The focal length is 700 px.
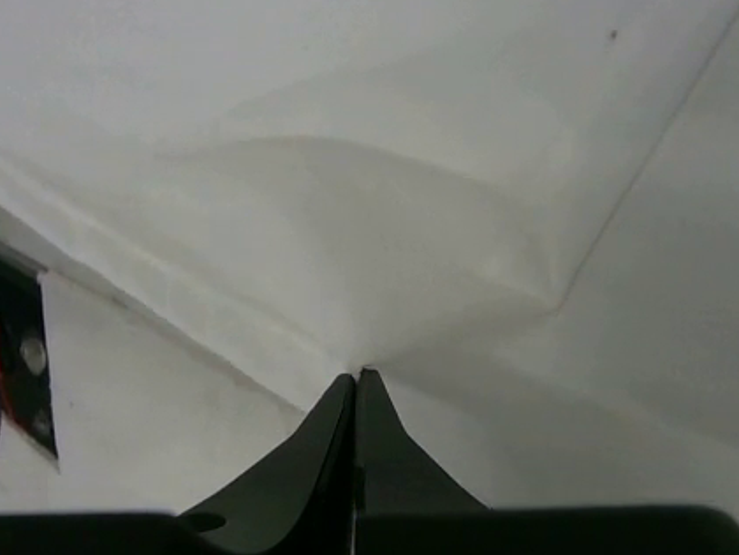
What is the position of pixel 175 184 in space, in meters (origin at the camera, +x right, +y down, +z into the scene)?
(-0.079, -0.038, 0.283)

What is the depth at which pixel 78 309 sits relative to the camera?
1.217 feet

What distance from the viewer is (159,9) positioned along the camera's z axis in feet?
0.91

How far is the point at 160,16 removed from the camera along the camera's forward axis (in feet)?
0.91

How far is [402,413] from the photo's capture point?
234mm

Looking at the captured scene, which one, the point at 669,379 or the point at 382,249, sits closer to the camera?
the point at 669,379

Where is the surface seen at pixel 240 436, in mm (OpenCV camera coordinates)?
(-54, 66, 287)

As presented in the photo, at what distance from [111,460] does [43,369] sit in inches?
3.26

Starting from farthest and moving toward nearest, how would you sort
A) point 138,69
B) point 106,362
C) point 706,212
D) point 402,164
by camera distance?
point 106,362 → point 138,69 → point 402,164 → point 706,212

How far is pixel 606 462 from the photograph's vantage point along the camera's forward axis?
187 mm

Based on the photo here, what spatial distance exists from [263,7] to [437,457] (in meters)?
0.16

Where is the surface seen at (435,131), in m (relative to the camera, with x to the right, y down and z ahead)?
(0.019, -0.042, 0.202)

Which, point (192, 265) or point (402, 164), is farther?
point (192, 265)

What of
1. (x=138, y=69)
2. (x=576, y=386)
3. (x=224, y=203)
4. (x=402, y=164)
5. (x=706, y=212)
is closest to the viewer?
(x=706, y=212)

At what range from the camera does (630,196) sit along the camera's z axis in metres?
0.17

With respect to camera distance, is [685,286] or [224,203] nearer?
[685,286]

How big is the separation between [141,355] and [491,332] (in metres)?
0.20

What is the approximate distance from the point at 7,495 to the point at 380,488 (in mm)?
504

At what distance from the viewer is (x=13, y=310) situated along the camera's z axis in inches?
16.89

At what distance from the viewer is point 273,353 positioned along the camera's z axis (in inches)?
10.33

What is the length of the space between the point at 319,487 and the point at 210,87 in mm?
208

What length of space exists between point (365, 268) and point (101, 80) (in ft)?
0.55

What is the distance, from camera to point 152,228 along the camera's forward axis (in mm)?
299
